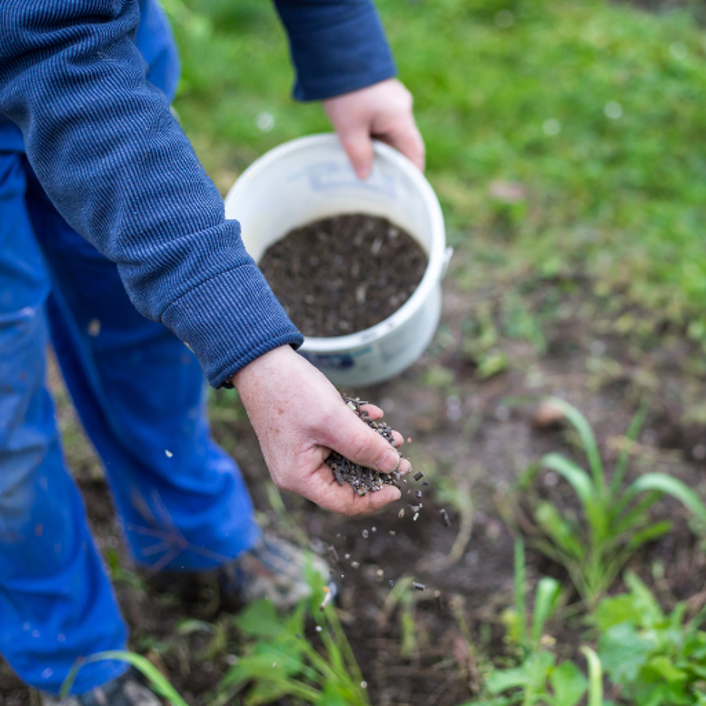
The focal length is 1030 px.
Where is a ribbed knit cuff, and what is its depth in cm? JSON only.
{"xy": [230, 321], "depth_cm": 75.6}
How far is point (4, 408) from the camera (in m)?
0.904
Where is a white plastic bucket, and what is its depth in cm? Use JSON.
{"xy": [334, 193], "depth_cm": 112.2}
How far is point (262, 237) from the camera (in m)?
1.094
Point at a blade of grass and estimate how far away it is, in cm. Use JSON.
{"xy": [520, 590], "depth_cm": 103.5}
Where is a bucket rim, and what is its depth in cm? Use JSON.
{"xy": [435, 246], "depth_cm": 98.6}
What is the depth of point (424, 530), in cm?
122.1
